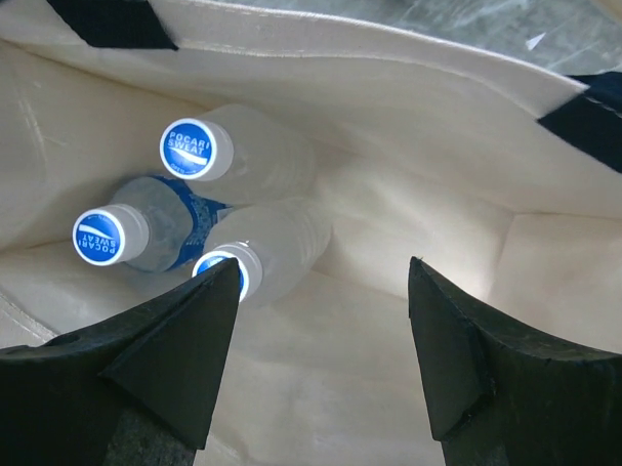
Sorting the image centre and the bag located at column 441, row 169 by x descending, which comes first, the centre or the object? the object
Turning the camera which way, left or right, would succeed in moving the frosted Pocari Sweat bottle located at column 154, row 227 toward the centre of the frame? left
